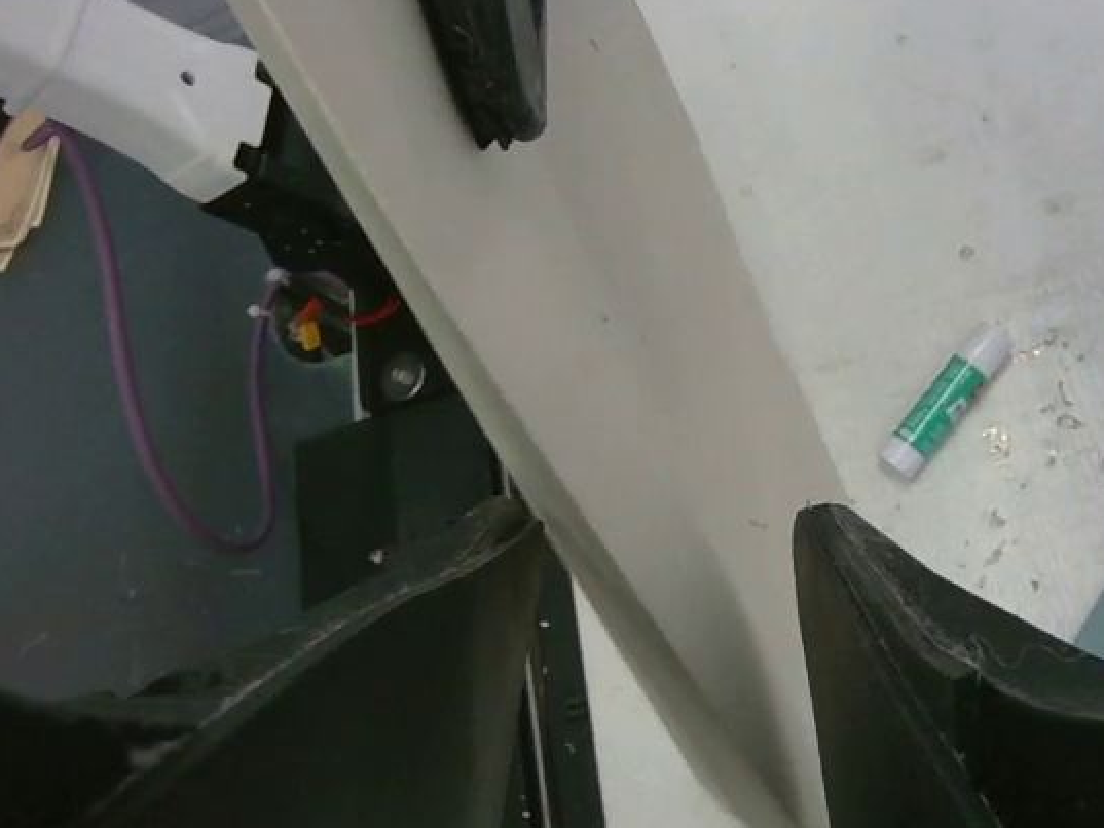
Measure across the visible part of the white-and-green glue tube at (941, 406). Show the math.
Real span ≈ 8.5 cm
Edges: (890, 469), (1003, 330)
Span in the image = √((1003 - 890)² + (469 - 330)²) = 179 px
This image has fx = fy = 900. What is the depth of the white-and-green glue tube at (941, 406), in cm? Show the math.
Depth = focal length · real span / span in the image = 900 · 8.5 / 179 = 42.7 cm
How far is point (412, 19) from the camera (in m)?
0.103
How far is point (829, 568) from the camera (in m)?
0.111
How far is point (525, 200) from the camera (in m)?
0.127
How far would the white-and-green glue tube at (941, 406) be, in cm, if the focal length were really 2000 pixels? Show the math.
Depth = focal length · real span / span in the image = 2000 · 8.5 / 179 = 95.0 cm
